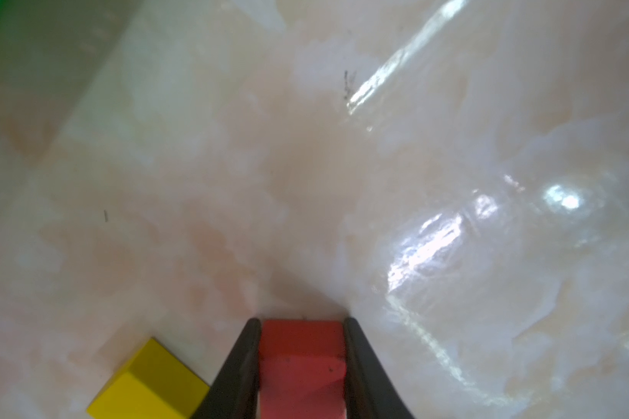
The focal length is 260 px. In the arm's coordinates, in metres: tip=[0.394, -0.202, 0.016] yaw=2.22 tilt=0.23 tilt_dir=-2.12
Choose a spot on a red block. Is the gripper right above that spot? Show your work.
Red block: at (301, 372)
Where the gripper would land: (301, 329)
Error right in the image: about 0.001 m
Error up in the image: about -0.005 m
Image right, in the arm's axes = (cos(yaw), sin(yaw)) = (cos(2.22), sin(2.22)) = (-0.605, 0.797)
Image up, in the arm's axes = (-sin(yaw), cos(yaw)) = (-0.797, -0.605)
Move = error right * image right + error up * image up = 0.001 * (-0.605, 0.797) + (-0.005) * (-0.797, -0.605) = (0.003, 0.004) m
Target = tip + move = (0.394, -0.202) + (0.003, 0.004) = (0.397, -0.198) m
Distance to move = sqrt(0.003^2 + 0.004^2) = 0.005 m
Lined up (within 0.02 m)? 0.005 < 0.02, so yes
